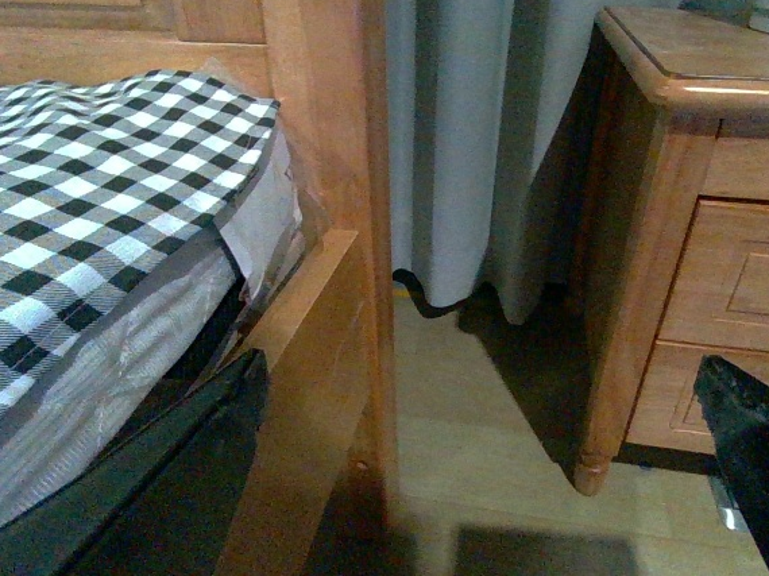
Determine the left-right offset of the checked cover located at (118, 167) from the fingertips. A rough figure will do.
Roughly 150mm to the left for the checked cover located at (118, 167).
How far in the gripper's pointing direction does the checked cover located at (118, 167) lie beyond the fingertips? A rough figure will do.
Looks like 153mm.
